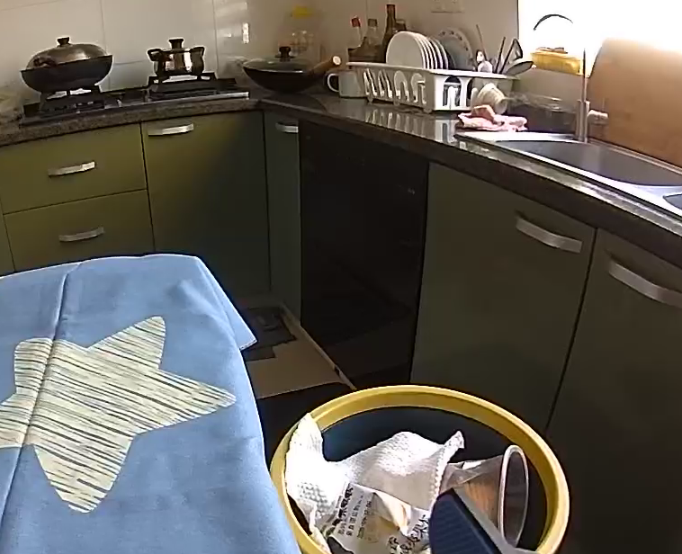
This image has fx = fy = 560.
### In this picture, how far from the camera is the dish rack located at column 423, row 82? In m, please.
1.370 meters

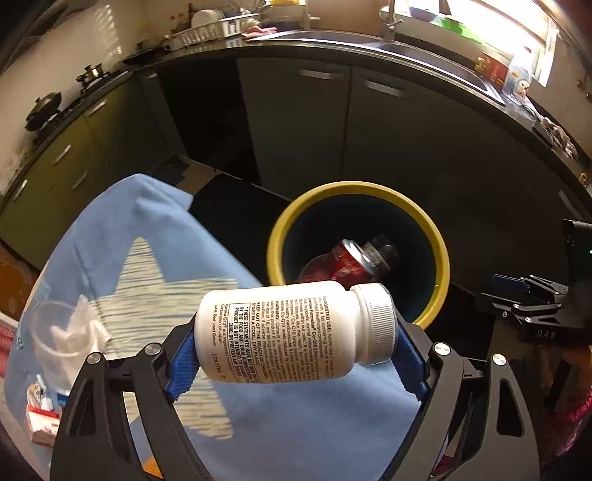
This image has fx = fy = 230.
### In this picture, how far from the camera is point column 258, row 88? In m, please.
0.633 meters

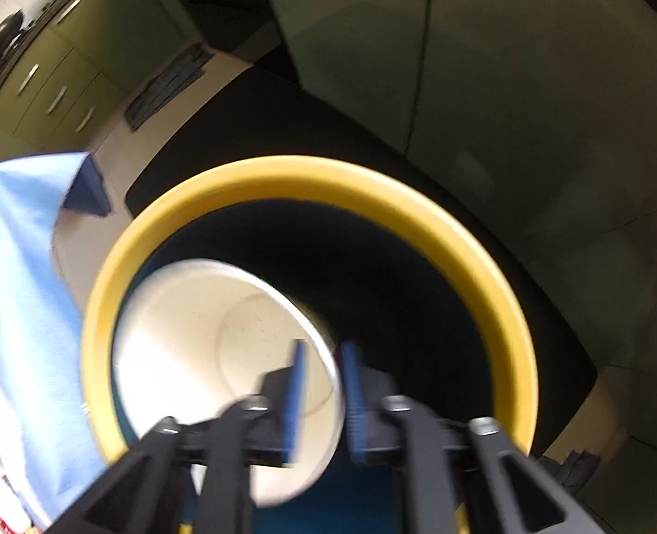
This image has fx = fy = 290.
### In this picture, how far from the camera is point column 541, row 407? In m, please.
0.571 meters

